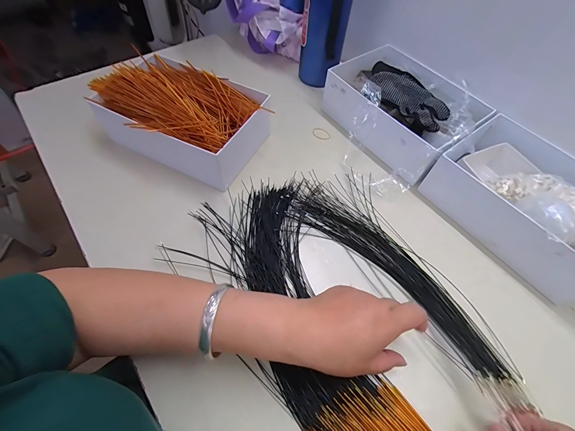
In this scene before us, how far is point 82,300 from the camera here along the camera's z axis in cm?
24.3

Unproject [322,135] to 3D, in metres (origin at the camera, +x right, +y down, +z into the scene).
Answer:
(0.063, -0.143, 0.503)

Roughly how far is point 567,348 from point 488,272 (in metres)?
0.111

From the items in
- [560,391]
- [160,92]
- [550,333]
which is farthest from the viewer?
[160,92]

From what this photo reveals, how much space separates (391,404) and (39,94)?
29.40 inches

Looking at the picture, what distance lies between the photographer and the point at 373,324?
0.256 metres

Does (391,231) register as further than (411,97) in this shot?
No

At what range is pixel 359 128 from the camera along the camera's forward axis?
433 mm

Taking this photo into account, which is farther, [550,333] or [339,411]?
[550,333]

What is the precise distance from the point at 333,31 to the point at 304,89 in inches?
4.74

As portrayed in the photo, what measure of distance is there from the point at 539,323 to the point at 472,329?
86 millimetres

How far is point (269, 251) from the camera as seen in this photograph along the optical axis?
0.373 metres

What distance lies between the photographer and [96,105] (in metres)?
0.402

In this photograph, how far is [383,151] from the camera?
0.428 meters

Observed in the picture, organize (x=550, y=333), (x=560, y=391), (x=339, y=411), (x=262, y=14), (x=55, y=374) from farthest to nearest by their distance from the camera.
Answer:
(x=262, y=14) → (x=550, y=333) → (x=560, y=391) → (x=339, y=411) → (x=55, y=374)

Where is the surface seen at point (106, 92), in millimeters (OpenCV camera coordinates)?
(-267, -182, 415)

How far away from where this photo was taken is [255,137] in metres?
0.438

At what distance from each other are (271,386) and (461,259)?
297mm

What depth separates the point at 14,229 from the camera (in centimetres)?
101.1

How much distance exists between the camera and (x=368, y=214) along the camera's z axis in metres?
0.417

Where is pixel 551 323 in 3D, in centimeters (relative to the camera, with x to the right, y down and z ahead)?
(32.5, 13.3, 34.7)

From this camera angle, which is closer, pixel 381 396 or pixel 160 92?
pixel 381 396

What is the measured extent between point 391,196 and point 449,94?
222 millimetres
